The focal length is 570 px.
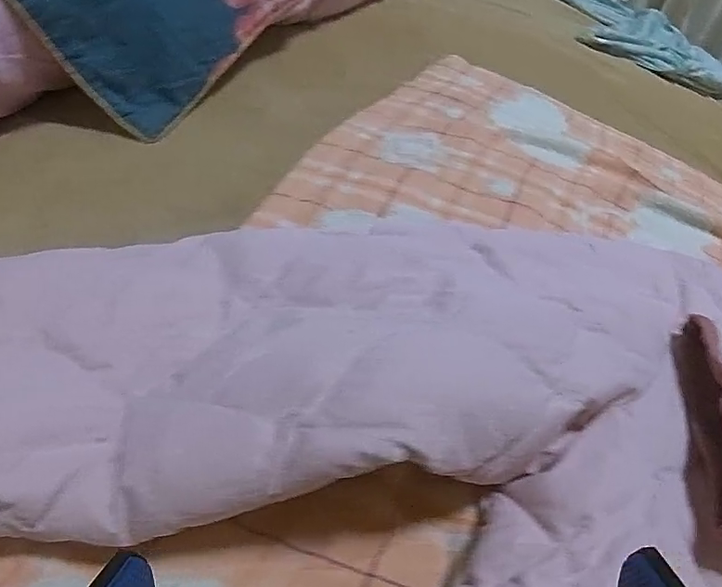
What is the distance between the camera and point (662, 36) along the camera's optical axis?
94.9 cm

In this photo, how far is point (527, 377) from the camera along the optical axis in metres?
0.220

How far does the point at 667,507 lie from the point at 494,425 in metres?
0.098

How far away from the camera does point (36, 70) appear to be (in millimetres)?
375

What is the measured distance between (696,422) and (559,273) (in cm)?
11.1

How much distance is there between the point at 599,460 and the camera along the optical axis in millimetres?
222

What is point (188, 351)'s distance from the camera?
23.4 centimetres

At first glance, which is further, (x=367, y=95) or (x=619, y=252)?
(x=367, y=95)

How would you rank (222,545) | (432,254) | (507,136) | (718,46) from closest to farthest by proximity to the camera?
(222,545)
(432,254)
(507,136)
(718,46)

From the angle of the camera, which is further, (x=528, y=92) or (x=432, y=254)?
(x=528, y=92)

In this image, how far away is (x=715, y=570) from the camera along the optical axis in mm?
196

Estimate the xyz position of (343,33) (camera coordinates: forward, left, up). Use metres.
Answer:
(0.629, 0.022, 0.309)

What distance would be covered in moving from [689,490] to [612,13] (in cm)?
122.3

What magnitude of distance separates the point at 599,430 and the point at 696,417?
2.72 inches

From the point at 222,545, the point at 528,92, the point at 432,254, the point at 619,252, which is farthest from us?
the point at 528,92

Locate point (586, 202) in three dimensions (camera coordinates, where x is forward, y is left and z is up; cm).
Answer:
(44.9, -18.5, 8.1)

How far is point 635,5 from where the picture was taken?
6.954 ft

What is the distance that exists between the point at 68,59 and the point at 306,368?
13.30 inches

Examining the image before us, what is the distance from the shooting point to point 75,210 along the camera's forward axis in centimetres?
33.8

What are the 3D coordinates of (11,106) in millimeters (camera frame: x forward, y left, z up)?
(387, 280, 165)

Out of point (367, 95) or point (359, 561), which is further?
point (367, 95)

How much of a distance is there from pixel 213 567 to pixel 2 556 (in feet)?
0.286

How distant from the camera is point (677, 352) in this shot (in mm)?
293
